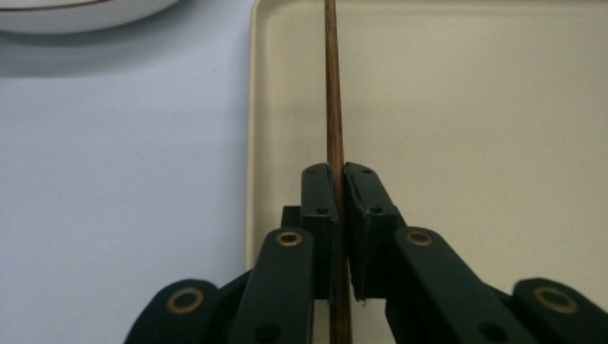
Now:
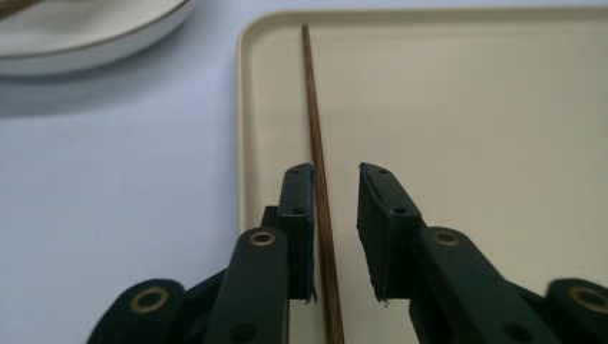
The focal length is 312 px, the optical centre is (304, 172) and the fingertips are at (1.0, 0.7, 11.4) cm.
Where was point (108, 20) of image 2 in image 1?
out of view
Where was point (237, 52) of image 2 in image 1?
[251, 19]
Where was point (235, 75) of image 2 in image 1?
[249, 48]
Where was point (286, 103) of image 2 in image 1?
[302, 91]
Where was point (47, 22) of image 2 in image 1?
out of view
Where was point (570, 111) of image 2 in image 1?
out of view
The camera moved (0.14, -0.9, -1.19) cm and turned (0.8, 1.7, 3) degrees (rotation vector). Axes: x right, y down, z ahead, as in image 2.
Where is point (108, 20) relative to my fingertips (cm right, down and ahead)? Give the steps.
In image 1: out of view, so can't triangulate
Estimated depth ≈ 19.9 cm
Right of the camera = (x - centre x) · depth / focal length = (108 - 304) · 19.9 / 312 = -12.5 cm
Down from the camera = (y - centre y) · depth / focal length = (20 - 172) · 19.9 / 312 = -9.7 cm
From the fingertips = (right, down, depth) - fingertips = (-12.5, -9.7, 19.9) - (1.0, 0.7, 11.4) = (-13.5, -10.4, 8.5) cm
Between the fingers? no
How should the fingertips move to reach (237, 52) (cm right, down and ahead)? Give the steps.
In image 1: (251, 19)
Lens distortion: small
With the camera's turn undone = (251, 19) rotated by (-0.8, -1.7, -3) degrees = (234, 27)
Disparity in y = 27 - 52 = -25 px
Pixels from centre = 27 - 172 = -145 px
Depth = (focal length · move down - pixels from centre · move ahead) / disparity = (312 · (-0.9) - (-145) · (-1.19)) / (-25) = (-280.8 - 172.55) / (-25) = -453.35 / (-25) = 18.1 cm
Right of the camera = (x - centre x) · depth / focal length = (237 - 304) · 18.1 / 312 = -3.9 cm
Down from the camera = (y - centre y) · depth / focal length = (52 - 172) · 18.1 / 312 = -7.0 cm
From the fingertips = (right, down, depth) - fingertips = (-3.9, -7.0, 18.1) - (1.0, 0.7, 11.4) = (-4.9, -7.7, 6.7) cm
Between the fingers? no
